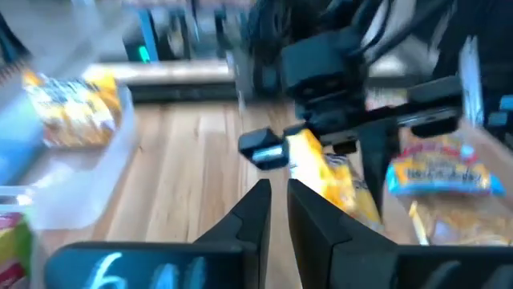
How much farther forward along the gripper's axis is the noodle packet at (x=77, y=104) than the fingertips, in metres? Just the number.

0.251

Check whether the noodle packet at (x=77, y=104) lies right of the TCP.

No.

